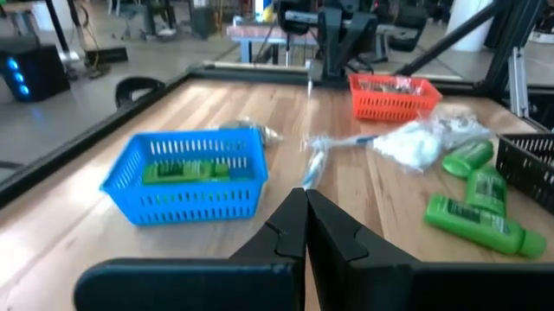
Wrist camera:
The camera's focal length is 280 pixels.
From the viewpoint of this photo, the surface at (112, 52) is 3.873 m away.
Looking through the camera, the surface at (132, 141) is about 0.328 m away.
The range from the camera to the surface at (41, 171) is 0.350 m.
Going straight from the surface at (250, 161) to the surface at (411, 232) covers 0.205 m.
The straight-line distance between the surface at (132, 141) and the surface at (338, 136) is 0.306 m.
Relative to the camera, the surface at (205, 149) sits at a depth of 0.357 m.
